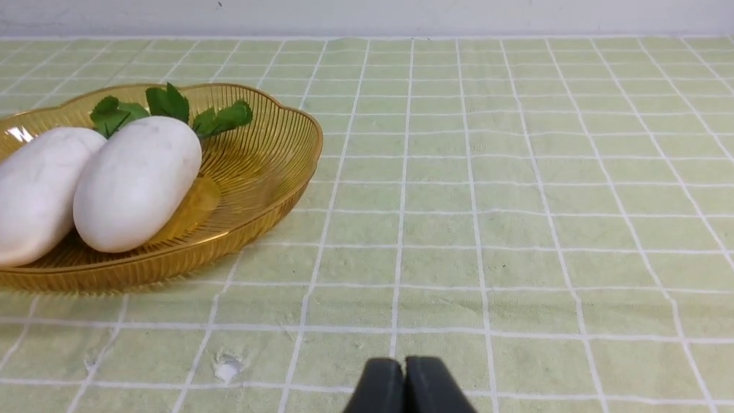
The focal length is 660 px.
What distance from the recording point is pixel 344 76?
26.95 inches

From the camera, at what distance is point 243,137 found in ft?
1.764

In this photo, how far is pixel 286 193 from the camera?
449mm

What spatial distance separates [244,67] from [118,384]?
45.4 cm

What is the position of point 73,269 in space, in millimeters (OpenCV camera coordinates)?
(-156, 34, 356)

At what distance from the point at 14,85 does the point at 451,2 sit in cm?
47.2

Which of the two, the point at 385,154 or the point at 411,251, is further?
the point at 385,154

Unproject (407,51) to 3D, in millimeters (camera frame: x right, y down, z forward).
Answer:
(45, -172, 744)

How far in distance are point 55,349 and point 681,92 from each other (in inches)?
22.11

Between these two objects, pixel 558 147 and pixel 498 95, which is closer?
pixel 558 147

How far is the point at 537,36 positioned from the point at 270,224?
487 mm

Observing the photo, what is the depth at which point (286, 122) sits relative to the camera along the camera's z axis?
52.2 centimetres

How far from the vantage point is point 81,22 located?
0.806m

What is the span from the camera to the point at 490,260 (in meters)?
0.403

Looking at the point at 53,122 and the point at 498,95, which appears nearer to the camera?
the point at 53,122

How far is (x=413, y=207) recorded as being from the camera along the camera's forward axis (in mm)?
459

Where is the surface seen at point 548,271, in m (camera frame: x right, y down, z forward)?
(0.109, 0.039, 0.393)

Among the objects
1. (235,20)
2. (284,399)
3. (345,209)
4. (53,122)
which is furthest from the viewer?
(235,20)

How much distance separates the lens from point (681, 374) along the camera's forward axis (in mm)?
319

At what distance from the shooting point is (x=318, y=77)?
682mm

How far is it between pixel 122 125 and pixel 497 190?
28.1 cm

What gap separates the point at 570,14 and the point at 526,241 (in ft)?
1.441

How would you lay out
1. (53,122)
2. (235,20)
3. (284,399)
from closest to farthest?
(284,399) < (53,122) < (235,20)
